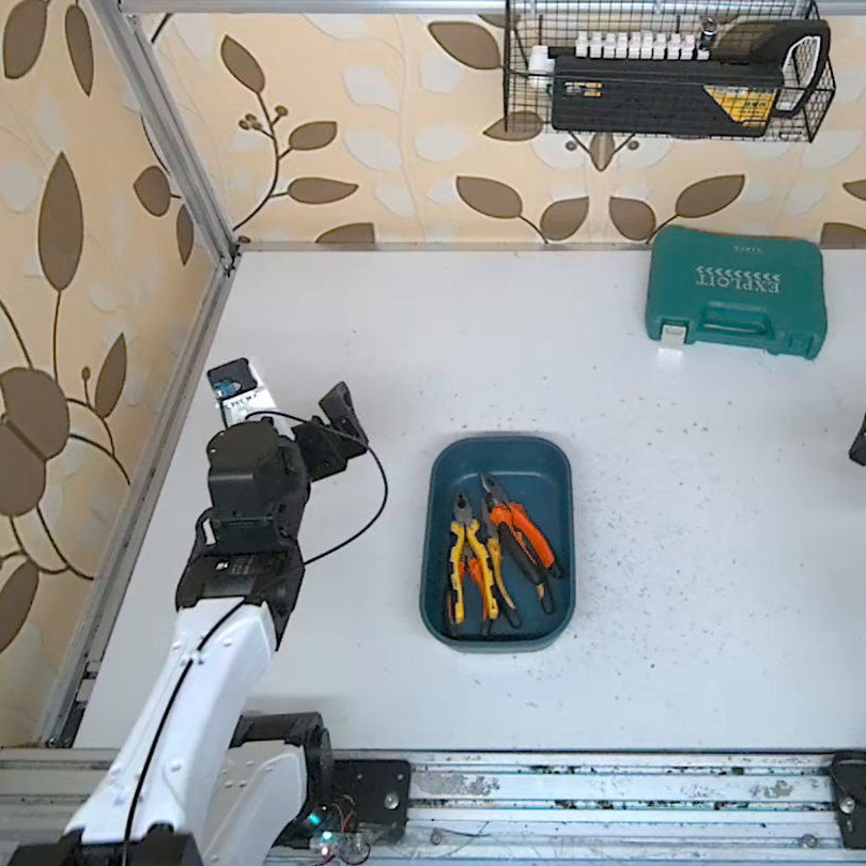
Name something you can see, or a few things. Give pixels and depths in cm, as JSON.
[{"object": "large orange handled pliers", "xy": [519, 530], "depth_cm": 91.5}, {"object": "black yellow tool box", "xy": [733, 91], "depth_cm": 85.3}, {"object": "green plastic tool case", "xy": [704, 285], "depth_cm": 112.2}]
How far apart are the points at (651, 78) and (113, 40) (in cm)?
66.4
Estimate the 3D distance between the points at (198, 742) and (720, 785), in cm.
51.8
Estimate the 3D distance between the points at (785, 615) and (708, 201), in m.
0.607
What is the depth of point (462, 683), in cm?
83.3
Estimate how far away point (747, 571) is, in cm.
90.7
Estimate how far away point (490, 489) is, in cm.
94.7
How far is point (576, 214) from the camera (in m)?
1.223
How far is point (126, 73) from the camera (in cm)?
99.9
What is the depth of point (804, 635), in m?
0.865
